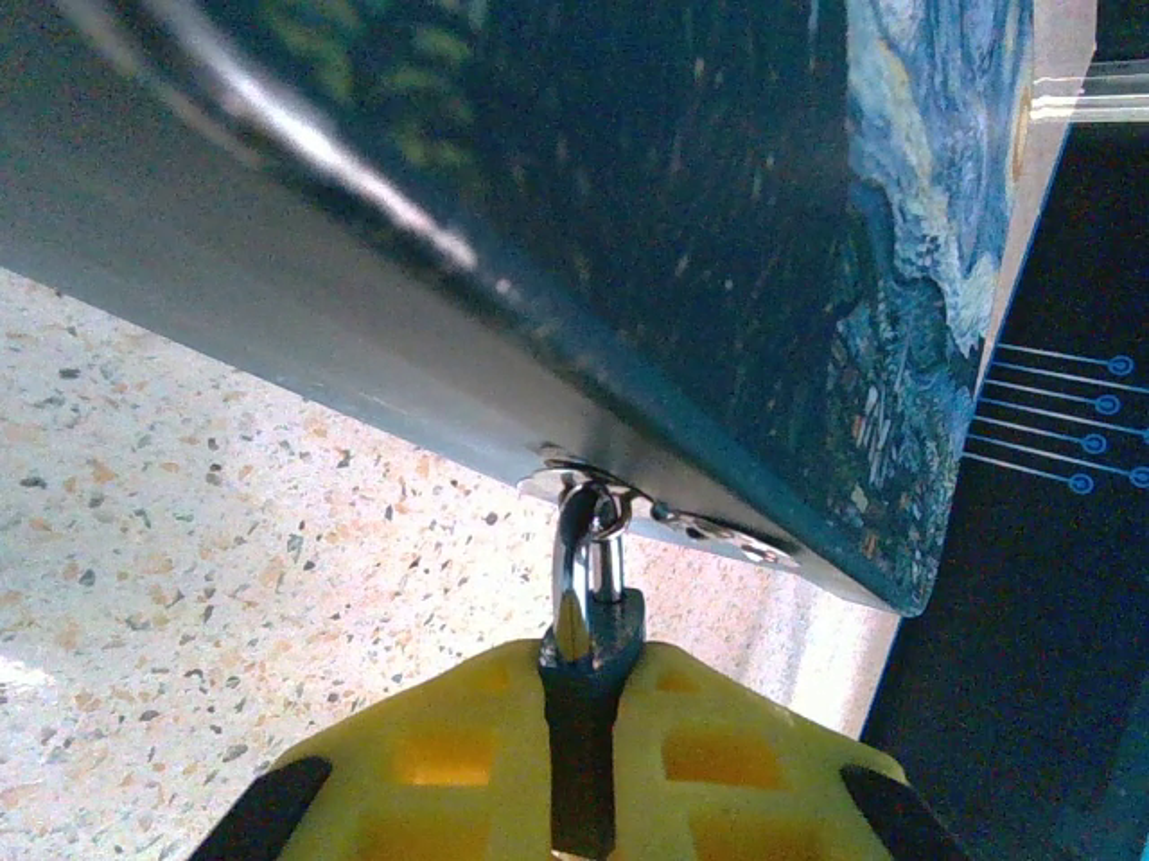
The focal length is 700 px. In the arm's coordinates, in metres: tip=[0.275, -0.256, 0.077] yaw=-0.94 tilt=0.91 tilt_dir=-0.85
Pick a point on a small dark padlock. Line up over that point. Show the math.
Small dark padlock: pixel (596, 632)
Spot straight below the gripper: (312, 527)
Gap right in the picture: about -0.004 m
Gap up in the picture: about 0.014 m, after correcting for the viewing angle (in raw pixels, the point is below the landing spot)
Picture right, in the arm's axes = (cos(yaw), sin(yaw)) = (cos(-0.94), sin(-0.94)) = (0.590, -0.808)
Picture up, in the arm's axes = (-sin(yaw), cos(yaw)) = (0.808, 0.590)
Move = gap right * picture right + gap up * picture up = -0.004 * (0.590, -0.808) + 0.014 * (0.808, 0.590) = (0.009, 0.011) m
New position = tip + move = (0.275, -0.256) + (0.009, 0.011) = (0.284, -0.245) m
Distance to move = sqrt(0.009^2 + 0.011^2) = 0.014 m
Lined up to begin with (within 0.02 m)? 0.014 < 0.02, so yes
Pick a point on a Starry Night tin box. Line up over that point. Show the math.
Starry Night tin box: pixel (719, 235)
Spot straight below the gripper: (312, 527)
Gap right in the picture: about -0.005 m, after correcting for the viewing angle (in raw pixels, the point is right of the landing spot)
Gap up in the picture: about 0.059 m
Picture right, in the arm's axes = (cos(yaw), sin(yaw)) = (cos(-0.94), sin(-0.94)) = (0.590, -0.808)
Picture up, in the arm's axes = (-sin(yaw), cos(yaw)) = (0.808, 0.590)
Move = gap right * picture right + gap up * picture up = -0.005 * (0.590, -0.808) + 0.059 * (0.808, 0.590) = (0.045, 0.039) m
New position = tip + move = (0.275, -0.256) + (0.045, 0.039) = (0.320, -0.217) m
Distance to move = sqrt(0.045^2 + 0.039^2) = 0.060 m
Lined up to begin with (within 0.02 m)? 0.060 >= 0.02, so no
